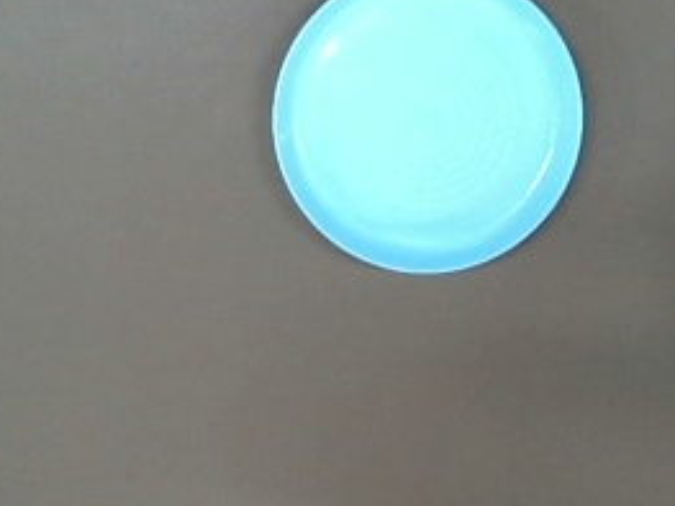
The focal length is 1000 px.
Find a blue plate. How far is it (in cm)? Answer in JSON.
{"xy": [429, 93], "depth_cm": 60.4}
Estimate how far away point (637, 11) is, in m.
0.60
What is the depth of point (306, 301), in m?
0.64
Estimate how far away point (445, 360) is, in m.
0.64
